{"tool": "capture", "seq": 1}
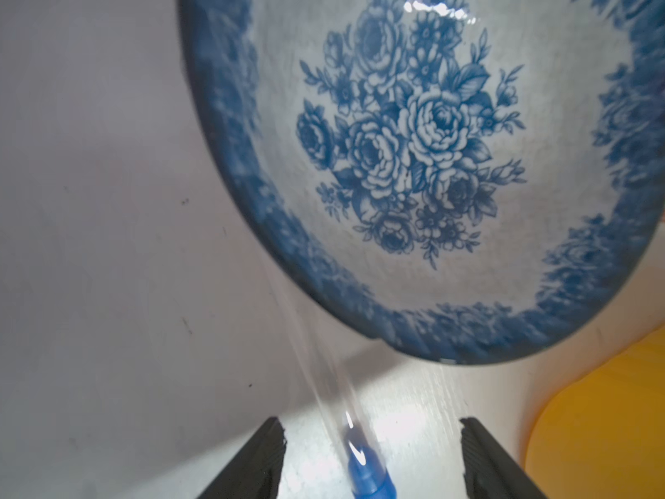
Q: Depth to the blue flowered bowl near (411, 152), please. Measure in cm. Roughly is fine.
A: Somewhere near 11 cm.
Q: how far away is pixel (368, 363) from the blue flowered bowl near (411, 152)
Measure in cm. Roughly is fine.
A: That's roughly 8 cm.
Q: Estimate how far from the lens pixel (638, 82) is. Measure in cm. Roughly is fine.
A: I'd say 9 cm.
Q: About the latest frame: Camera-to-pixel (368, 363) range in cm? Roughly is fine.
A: About 11 cm from the camera.
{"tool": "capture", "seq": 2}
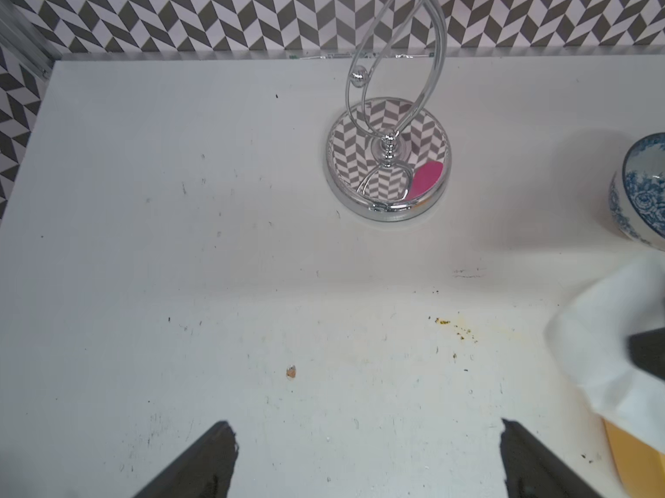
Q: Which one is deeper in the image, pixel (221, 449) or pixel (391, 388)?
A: Pixel (391, 388) lies farther out.
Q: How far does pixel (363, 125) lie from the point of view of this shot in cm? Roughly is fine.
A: Looks like 36 cm.
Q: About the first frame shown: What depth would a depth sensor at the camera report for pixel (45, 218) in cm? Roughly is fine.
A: I'd estimate 9 cm.
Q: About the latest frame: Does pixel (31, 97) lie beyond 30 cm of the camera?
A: yes
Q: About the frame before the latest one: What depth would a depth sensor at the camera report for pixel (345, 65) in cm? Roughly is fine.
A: 10 cm or so.
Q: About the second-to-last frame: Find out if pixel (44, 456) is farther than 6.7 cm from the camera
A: yes
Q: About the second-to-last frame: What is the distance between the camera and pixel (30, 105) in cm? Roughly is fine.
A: Looks like 9 cm.
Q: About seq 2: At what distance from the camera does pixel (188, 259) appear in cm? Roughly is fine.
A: It's about 33 cm away.
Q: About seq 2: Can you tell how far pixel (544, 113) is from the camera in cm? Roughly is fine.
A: Somewhere near 37 cm.
